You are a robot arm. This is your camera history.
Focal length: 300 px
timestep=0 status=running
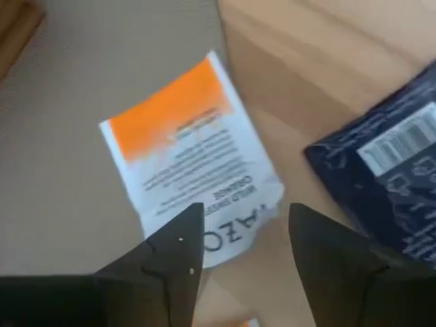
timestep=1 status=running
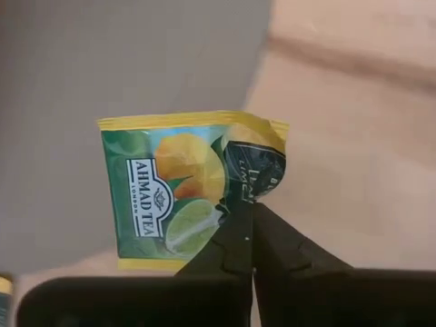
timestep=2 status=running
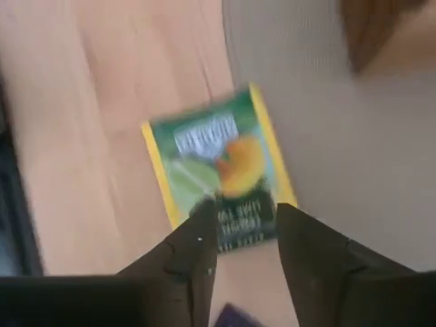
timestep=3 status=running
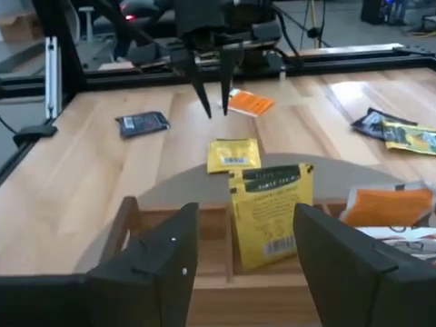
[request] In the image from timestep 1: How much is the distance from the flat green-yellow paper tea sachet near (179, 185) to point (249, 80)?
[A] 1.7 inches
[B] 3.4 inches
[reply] [B] 3.4 inches
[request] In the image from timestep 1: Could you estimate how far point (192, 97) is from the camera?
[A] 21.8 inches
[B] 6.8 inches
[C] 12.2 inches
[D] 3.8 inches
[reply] [B] 6.8 inches
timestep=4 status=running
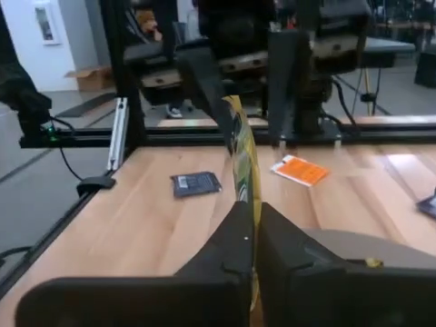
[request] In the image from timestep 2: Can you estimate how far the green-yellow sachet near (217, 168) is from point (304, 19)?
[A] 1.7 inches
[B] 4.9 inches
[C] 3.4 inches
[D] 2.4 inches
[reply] [C] 3.4 inches
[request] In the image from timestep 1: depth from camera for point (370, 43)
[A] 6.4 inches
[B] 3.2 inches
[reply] [A] 6.4 inches
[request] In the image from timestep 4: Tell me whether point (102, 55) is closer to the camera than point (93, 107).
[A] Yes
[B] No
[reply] [B] No
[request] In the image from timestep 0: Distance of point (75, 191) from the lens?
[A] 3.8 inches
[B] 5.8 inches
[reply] [B] 5.8 inches
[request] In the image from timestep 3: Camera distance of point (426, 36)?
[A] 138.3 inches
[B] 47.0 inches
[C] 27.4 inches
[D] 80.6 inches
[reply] [A] 138.3 inches
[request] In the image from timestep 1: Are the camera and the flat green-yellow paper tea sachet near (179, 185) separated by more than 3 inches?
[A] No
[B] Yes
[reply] [B] Yes
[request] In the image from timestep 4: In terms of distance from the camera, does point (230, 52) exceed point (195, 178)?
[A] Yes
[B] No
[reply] [B] No
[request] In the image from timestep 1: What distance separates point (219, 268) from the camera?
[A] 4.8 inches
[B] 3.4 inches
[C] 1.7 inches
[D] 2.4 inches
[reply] [D] 2.4 inches
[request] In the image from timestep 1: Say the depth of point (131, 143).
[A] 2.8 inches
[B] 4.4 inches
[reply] [B] 4.4 inches
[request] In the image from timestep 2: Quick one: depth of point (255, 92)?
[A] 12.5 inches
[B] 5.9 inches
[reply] [B] 5.9 inches
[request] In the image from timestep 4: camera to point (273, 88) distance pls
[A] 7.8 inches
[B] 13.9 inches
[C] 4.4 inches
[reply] [A] 7.8 inches
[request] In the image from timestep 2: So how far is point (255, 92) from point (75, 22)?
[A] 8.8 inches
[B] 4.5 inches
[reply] [B] 4.5 inches
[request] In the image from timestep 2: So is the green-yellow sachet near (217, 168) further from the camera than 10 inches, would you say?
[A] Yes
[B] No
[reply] [B] No
